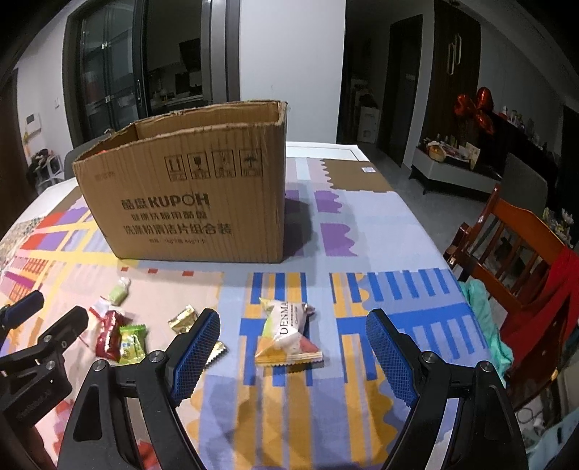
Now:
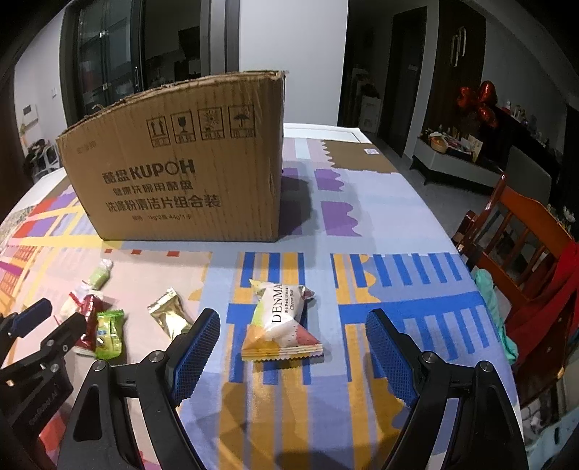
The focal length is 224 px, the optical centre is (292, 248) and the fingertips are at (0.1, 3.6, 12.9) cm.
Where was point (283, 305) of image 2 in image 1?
[289, 319]
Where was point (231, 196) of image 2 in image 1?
[241, 225]
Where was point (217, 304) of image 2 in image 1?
[229, 319]
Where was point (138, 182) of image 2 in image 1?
[155, 210]
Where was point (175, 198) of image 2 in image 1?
[190, 225]
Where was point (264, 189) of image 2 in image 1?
[271, 220]
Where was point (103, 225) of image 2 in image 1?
[120, 245]
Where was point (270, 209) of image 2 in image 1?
[276, 236]
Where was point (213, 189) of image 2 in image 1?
[225, 219]
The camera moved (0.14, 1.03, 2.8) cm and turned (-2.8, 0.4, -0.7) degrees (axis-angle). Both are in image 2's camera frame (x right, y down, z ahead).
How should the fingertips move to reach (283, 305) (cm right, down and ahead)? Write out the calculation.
In image 1: (289, 319)
Lens distortion: small
Without the rotation = (289, 319) rotated by (2.8, -0.4, 0.7) degrees = (287, 307)
Shift in x = 287 - 283 = 4 px, too small to triangulate
Estimated depth ≈ 13.6 cm
Right of the camera = (x - centre x) * depth / focal length = (283 - 292) * 13.6 / 224 = -0.5 cm
Down from the camera = (y - centre y) * depth / focal length = (305 - 248) * 13.6 / 224 = 3.5 cm
Offset = (right, down, depth) - fingertips = (-0.5, 3.5, 13.6) - (0.1, 3.6, 12.9) = (-0.6, -0.1, 0.7) cm
Between the fingers? maybe
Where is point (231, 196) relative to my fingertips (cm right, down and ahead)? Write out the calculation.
In image 1: (241, 225)
Lens distortion: too large to triangulate
Estimated depth ≈ 17.3 cm
Right of the camera ≈ -5.0 cm
Down from the camera ≈ -4.2 cm
Offset = (right, down, depth) - fingertips = (-5.0, -4.2, 17.3) - (0.1, 3.6, 12.9) = (-5.1, -7.8, 4.4) cm
Between the fingers? no
